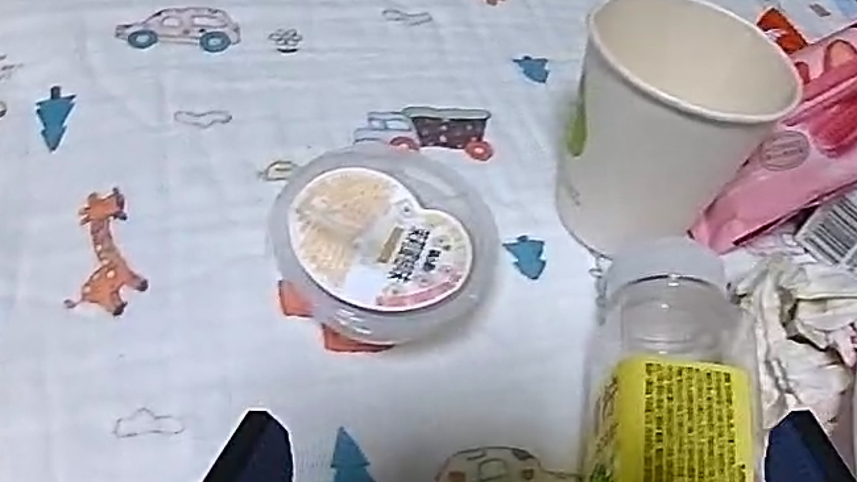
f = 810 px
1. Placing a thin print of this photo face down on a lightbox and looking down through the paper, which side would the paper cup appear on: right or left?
Left.
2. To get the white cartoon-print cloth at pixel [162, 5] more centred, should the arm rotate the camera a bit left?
Yes.
